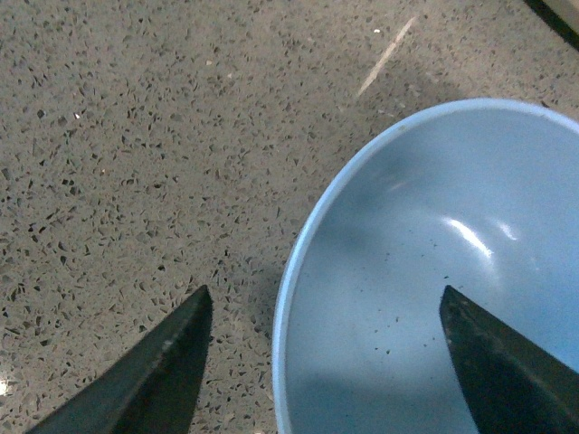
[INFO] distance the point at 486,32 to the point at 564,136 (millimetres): 102
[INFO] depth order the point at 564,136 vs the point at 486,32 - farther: point at 486,32
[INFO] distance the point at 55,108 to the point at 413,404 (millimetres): 170
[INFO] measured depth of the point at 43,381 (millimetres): 111
